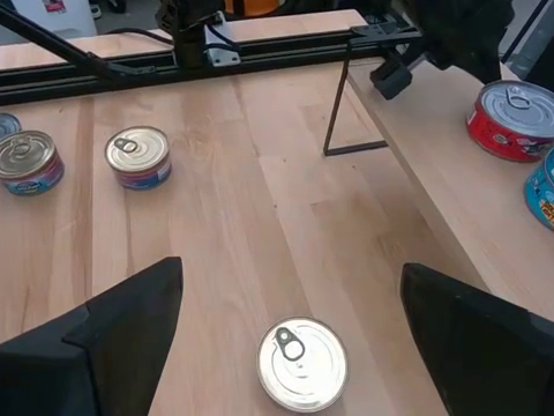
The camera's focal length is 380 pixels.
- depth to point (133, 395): 73mm
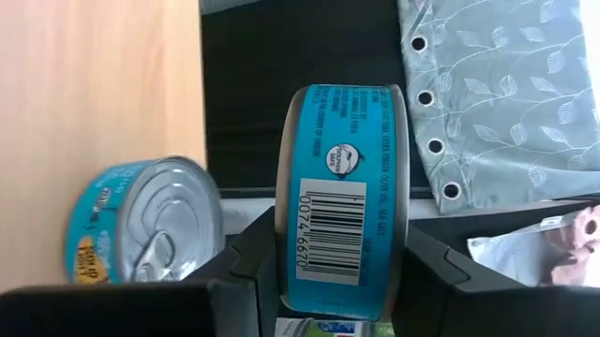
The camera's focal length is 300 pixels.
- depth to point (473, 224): 916mm
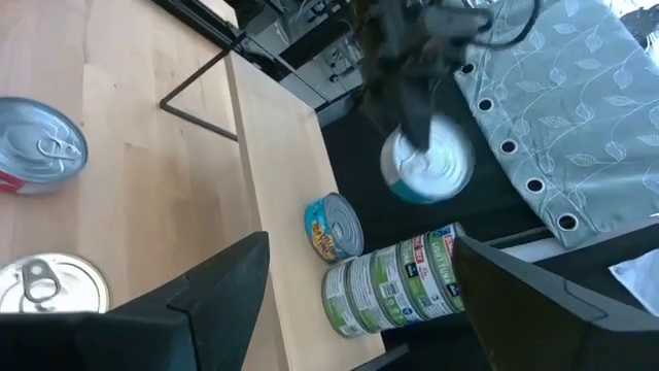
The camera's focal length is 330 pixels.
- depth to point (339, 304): 352mm
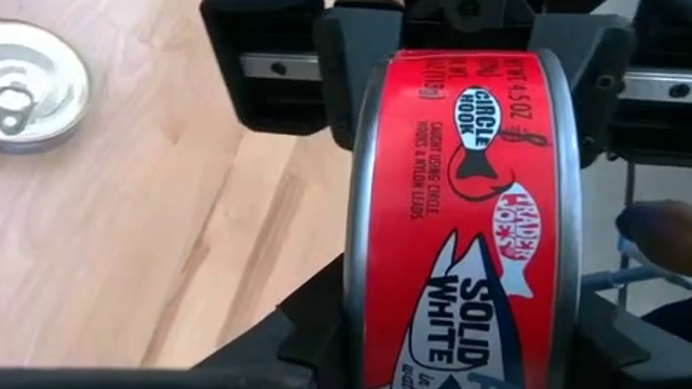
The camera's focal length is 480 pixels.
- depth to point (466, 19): 156mm
